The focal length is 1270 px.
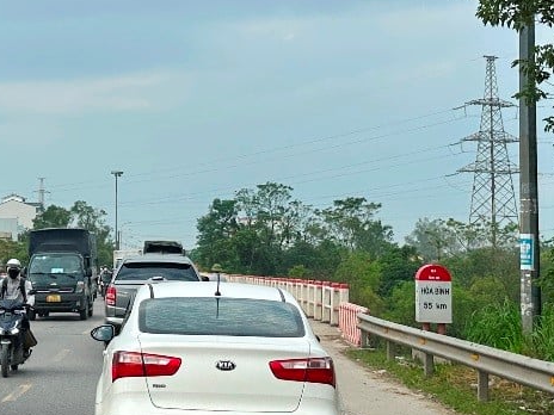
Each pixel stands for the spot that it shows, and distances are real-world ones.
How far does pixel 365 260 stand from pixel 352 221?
24.5 m

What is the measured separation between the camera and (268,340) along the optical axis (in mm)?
8789

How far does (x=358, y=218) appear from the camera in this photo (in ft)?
259

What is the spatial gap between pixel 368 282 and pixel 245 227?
102 ft

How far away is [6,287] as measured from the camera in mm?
19028

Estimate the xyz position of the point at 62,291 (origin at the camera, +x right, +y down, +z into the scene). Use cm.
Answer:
(-576, 227, 3455)

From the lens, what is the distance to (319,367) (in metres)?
8.57

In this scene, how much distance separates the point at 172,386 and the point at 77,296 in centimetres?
2671

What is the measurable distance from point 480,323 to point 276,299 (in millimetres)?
12761

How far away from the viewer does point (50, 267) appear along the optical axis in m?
35.0

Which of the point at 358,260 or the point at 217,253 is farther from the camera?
the point at 217,253

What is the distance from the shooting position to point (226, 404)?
8436 millimetres

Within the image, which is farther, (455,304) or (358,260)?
(358,260)

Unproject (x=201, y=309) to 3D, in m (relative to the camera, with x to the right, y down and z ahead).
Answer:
(-0.54, 0.74, 9.19)

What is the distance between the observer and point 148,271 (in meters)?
25.3

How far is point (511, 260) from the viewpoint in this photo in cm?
4486

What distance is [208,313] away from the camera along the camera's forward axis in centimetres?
914

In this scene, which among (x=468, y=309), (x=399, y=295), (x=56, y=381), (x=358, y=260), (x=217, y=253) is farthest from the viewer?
(x=217, y=253)

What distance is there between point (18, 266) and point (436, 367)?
6.33 metres

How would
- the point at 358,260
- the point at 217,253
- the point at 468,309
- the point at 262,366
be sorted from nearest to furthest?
the point at 262,366, the point at 468,309, the point at 358,260, the point at 217,253

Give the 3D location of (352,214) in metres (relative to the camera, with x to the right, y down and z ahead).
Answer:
(4.73, 0.41, 78.79)

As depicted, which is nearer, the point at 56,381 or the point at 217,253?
the point at 56,381

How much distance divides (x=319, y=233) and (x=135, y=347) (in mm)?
69558
